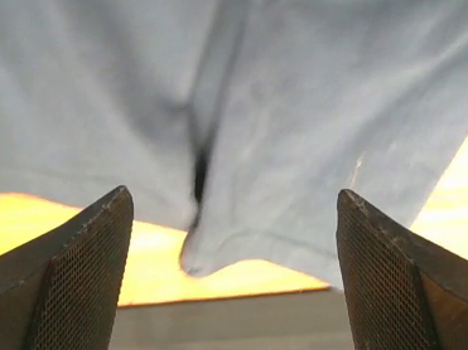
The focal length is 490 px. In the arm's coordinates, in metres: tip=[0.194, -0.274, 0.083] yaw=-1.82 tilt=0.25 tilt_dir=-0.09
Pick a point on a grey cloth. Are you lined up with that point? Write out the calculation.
Grey cloth: pixel (241, 24)
Spot straight below the gripper: (241, 79)
Gap right in the picture ≈ 0.000 m
Gap up in the picture ≈ 0.026 m
Picture right, in the arm's axes = (cos(yaw), sin(yaw)) = (cos(-1.82), sin(-1.82)) = (-0.247, -0.969)
Picture up, in the arm's axes = (-sin(yaw), cos(yaw)) = (0.969, -0.247)
Move = gap right * picture right + gap up * picture up = 0.000 * (-0.247, -0.969) + 0.026 * (0.969, -0.247) = (0.025, -0.006) m
Goal = tip + move = (0.194, -0.274) + (0.025, -0.006) = (0.219, -0.280) m
Distance to move = sqrt(0.025^2 + (-0.006)^2) = 0.026 m
Lined up (within 0.02 m)? 0.026 >= 0.02, so no
